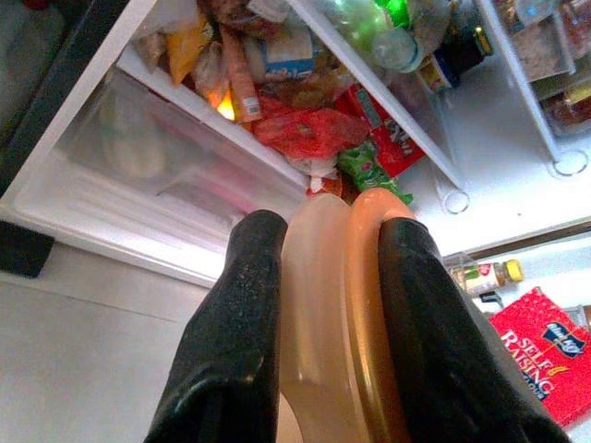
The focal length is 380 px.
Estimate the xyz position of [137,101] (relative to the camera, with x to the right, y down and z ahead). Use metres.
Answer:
(-0.272, -0.197, 0.628)

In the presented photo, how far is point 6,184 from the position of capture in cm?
57.2

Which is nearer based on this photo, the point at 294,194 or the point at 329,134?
the point at 329,134

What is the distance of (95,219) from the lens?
2.310 feet

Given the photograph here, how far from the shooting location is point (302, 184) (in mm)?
784

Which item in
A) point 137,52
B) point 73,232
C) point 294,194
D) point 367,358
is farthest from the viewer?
point 294,194

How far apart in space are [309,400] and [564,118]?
724mm

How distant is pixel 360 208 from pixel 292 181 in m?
0.713

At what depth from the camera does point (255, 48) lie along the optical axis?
0.592 m

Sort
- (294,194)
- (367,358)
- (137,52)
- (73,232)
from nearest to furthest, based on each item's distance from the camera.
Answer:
1. (367,358)
2. (137,52)
3. (73,232)
4. (294,194)

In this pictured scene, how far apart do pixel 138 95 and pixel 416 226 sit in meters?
0.641

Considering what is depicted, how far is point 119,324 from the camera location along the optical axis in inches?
29.01

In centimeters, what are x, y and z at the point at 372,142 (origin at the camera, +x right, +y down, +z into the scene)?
(14.1, -14.6, 71.6)

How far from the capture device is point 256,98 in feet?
2.052

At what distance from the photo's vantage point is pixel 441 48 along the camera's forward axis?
0.749m

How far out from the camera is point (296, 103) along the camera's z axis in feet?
2.129

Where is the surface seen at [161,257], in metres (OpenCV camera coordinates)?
(-0.290, 0.080, 0.788)

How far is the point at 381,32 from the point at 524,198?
37.5cm

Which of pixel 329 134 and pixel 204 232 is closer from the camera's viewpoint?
pixel 329 134

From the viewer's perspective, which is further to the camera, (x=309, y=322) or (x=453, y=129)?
(x=453, y=129)

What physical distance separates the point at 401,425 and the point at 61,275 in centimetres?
77.2

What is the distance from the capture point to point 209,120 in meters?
0.640

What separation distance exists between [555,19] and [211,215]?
2.360ft
